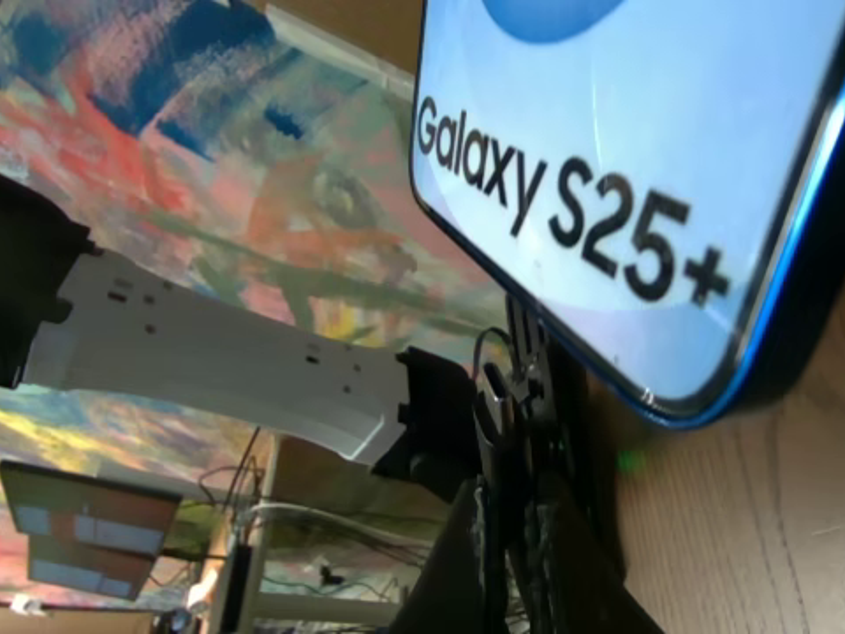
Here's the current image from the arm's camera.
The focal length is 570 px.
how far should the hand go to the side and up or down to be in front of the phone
0.013 metres to the right / 0.065 metres up

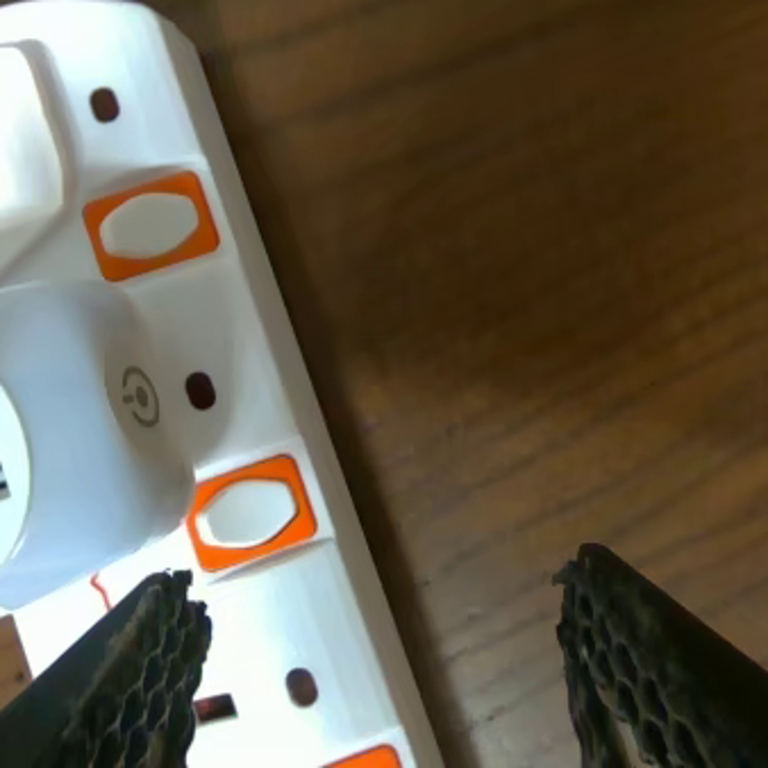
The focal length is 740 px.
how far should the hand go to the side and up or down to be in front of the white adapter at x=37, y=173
0.056 metres to the left / 0.046 metres up

